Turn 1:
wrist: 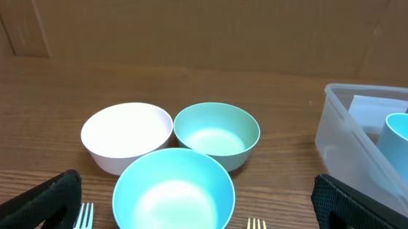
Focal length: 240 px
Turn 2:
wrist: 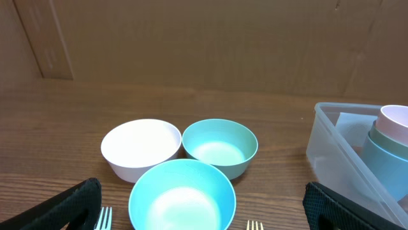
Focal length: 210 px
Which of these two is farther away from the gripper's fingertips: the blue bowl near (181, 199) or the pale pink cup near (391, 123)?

the pale pink cup

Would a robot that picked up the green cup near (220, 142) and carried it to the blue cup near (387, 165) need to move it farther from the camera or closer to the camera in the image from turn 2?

closer

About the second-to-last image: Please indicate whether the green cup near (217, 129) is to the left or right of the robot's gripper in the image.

right

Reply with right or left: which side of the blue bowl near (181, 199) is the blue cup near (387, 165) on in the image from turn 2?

right

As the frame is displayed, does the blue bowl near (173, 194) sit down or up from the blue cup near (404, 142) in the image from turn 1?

down

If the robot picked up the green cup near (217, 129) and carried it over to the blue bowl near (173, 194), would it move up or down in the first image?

down

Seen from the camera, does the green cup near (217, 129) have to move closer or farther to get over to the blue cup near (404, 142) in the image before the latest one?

closer

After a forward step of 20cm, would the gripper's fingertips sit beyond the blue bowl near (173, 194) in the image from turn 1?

yep

